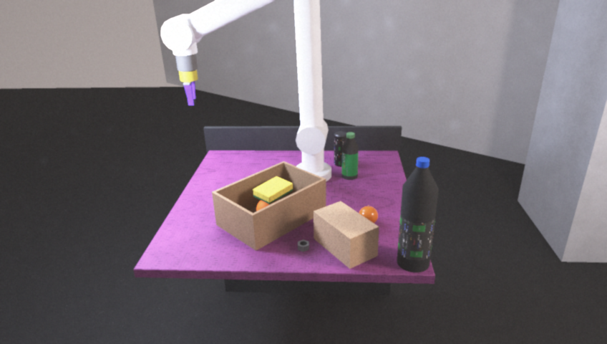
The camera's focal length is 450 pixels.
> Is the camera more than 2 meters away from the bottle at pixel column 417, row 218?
No.
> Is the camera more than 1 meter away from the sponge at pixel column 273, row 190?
Yes.
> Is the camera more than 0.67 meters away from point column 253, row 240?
Yes.
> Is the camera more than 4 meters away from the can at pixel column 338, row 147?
No.
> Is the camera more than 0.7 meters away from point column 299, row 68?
Yes.
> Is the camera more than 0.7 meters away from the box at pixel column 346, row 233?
Yes.
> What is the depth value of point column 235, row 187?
Approximately 1.43 meters.
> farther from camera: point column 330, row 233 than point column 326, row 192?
No.
